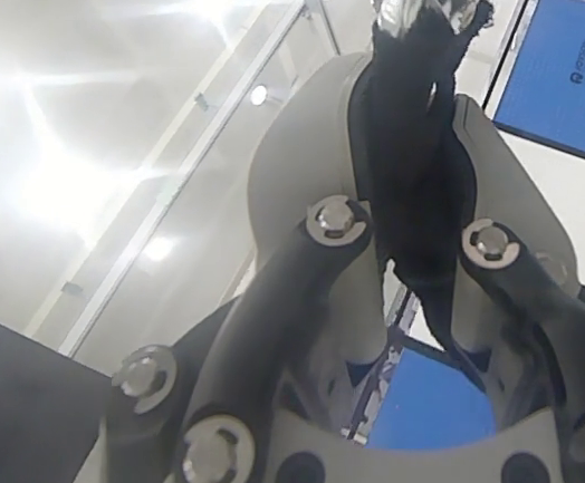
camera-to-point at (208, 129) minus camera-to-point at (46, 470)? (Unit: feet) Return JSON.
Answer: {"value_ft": 3.4}
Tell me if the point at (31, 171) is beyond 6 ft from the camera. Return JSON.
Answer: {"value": true}
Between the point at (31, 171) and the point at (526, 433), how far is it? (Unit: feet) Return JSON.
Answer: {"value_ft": 14.5}
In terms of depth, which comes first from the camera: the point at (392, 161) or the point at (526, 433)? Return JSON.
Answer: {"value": "point at (526, 433)"}
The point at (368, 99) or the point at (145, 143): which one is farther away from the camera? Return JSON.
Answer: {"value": "point at (145, 143)"}
